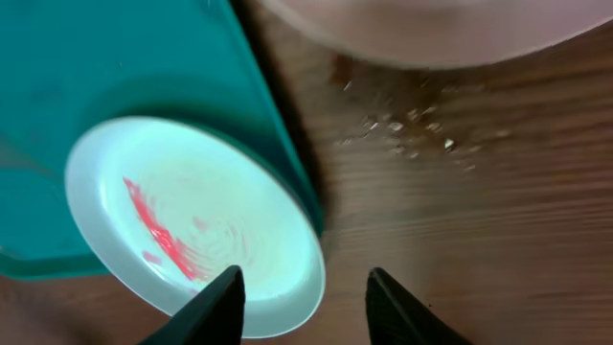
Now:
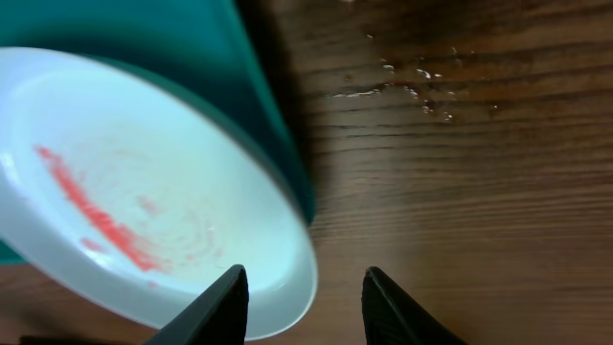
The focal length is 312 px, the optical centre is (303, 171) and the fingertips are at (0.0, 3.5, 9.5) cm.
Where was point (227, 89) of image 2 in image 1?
[258, 140]
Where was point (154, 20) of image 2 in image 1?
[213, 95]
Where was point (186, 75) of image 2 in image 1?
[231, 130]
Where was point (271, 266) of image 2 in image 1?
[290, 272]
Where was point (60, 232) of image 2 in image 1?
[129, 246]
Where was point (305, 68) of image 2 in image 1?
[312, 125]
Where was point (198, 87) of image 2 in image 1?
[239, 138]
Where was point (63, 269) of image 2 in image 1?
[126, 276]
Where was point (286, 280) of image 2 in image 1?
[302, 283]
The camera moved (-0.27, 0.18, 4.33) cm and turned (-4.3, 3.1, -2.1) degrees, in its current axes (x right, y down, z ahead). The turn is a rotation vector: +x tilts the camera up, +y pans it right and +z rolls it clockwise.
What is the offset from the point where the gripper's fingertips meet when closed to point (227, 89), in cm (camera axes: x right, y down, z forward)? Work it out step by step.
In image 1: (258, 140)
Lens distortion: small
Without the rotation = (258, 140) rotated by (4.3, -3.1, 2.1) degrees = (242, 114)
Disparity in y = 114 - 89 = 25 px
Pixels from centre = 114 - 171 = -57 px
Depth = (focal length × move down - pixels from centre × move ahead) / disparity = (312 × 0.18 - (-57) × 4.33) / 25 = (56.16 - (-246.81)) / 25 = 302.97 / 25 = 12.1 cm
Right of the camera = (x - centre x) × depth / focal length = (227 - 303) × 12.1 / 312 = -2.9 cm
Down from the camera = (y - centre y) × depth / focal length = (89 - 171) × 12.1 / 312 = -3.2 cm
From the fingertips = (right, down, depth) - fingertips = (-2.9, -3.2, 12.1) - (0.0, 3.5, 9.5) = (-2.9, -6.7, 2.6) cm
Would closing now pinch that exact spot? no
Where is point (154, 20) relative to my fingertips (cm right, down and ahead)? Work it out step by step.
In image 1: (213, 95)
Lens distortion: small
Without the rotation = (213, 95) rotated by (4.3, -3.1, 2.1) degrees = (196, 64)
Disparity in y = 64 - 20 = 44 px
Pixels from centre = 64 - 171 = -107 px
Depth = (focal length × move down - pixels from centre × move ahead) / disparity = (312 × 0.18 - (-107) × 4.33) / 44 = (56.16 - (-463.31)) / 44 = 519.47 / 44 = 11.8 cm
Right of the camera = (x - centre x) × depth / focal length = (154 - 303) × 11.8 / 312 = -5.6 cm
Down from the camera = (y - centre y) × depth / focal length = (20 - 171) × 11.8 / 312 = -5.7 cm
From the fingertips = (right, down, depth) - fingertips = (-5.6, -5.7, 11.8) - (0.0, 3.5, 9.5) = (-5.6, -9.2, 2.3) cm
Would closing now pinch that exact spot? no
